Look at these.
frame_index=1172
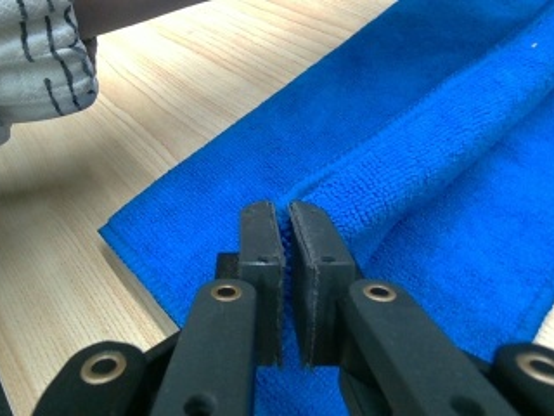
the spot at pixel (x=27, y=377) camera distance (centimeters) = 14
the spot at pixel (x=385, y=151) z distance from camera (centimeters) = 14
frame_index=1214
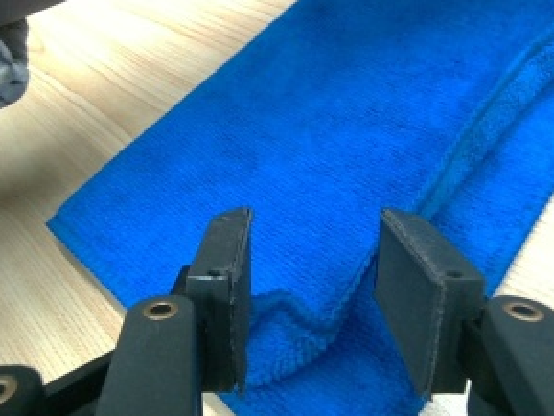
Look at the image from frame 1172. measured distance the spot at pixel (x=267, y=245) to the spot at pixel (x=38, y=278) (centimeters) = 14
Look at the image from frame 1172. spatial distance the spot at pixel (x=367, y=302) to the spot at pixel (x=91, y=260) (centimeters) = 14
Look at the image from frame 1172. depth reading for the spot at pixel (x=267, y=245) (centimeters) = 8
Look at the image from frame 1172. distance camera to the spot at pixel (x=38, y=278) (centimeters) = 17
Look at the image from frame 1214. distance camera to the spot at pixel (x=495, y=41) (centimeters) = 19
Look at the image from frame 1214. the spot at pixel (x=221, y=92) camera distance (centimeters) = 21
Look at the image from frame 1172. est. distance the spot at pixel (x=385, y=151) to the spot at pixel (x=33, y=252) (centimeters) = 17
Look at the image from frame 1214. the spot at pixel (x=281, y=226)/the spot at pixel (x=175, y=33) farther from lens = spot at pixel (x=175, y=33)
